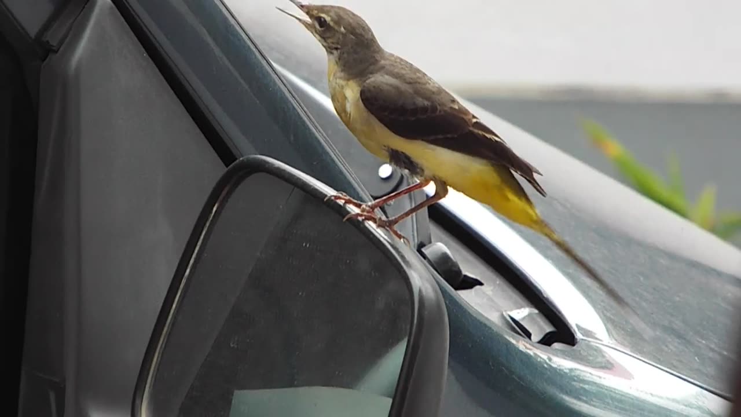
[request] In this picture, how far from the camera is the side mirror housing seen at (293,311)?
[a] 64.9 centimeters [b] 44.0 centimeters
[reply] [a]
